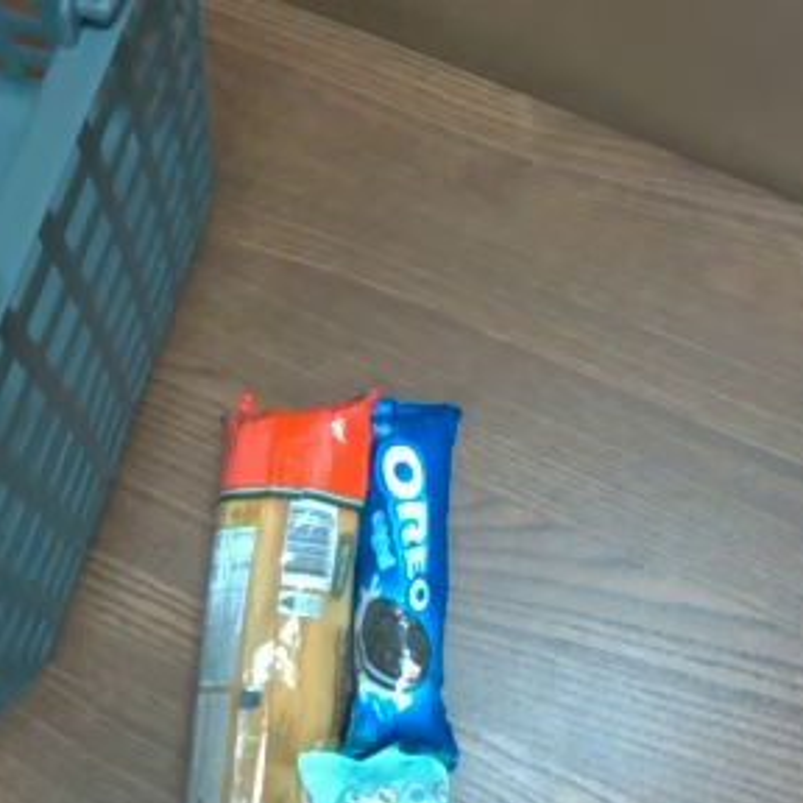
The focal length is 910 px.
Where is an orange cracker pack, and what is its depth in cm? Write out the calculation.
Position in the image: (271, 706)
Opposite edges: (199, 689), (347, 698)
Apparent size = √((347 - 199)² + (698 - 689)²) = 148 px
Actual size ≈ 7.3 cm
Distance from the camera = focal length · actual size / apparent size = 910 · 7.3 / 148 = 44.9 cm
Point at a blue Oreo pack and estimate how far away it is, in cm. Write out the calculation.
Position in the image: (400, 570)
Opposite edges: (400, 745), (421, 406)
Apparent size = √((421 - 400)² + (745 - 406)²) = 340 px
Actual size ≈ 17.8 cm
Distance from the camera = focal length · actual size / apparent size = 910 · 17.8 / 340 = 47.6 cm
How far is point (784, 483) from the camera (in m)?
0.512
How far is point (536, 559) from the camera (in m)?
0.500
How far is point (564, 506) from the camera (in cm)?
50.8
